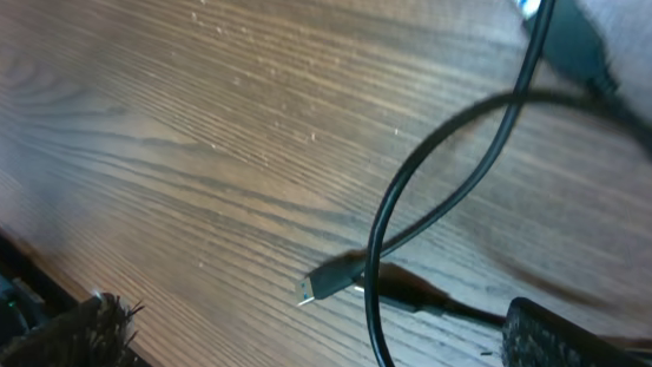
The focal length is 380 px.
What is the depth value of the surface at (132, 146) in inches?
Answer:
Approximately 10.3 inches.
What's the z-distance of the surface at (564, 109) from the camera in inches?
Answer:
Approximately 5.4 inches.
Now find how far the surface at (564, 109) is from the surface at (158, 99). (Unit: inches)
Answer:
Approximately 8.6 inches.
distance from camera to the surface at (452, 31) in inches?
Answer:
Approximately 5.8 inches.
